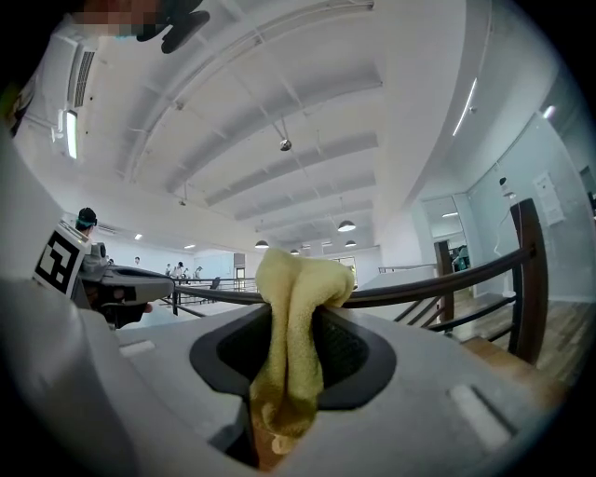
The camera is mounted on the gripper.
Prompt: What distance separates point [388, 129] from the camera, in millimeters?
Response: Estimated at 1871 mm.

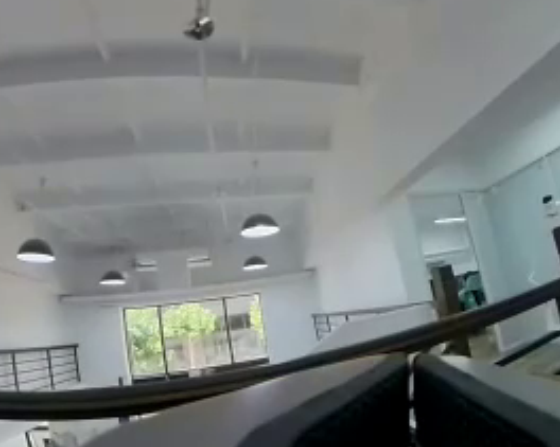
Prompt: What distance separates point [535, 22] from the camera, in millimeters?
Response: Estimated at 1142 mm.

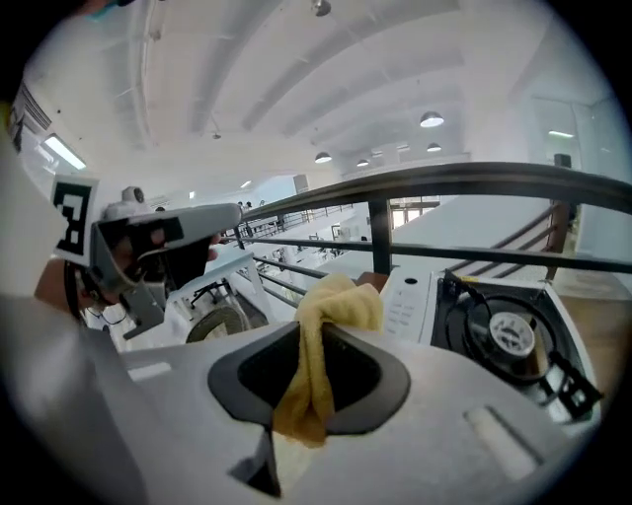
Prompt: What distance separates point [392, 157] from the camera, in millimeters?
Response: Estimated at 4817 mm.

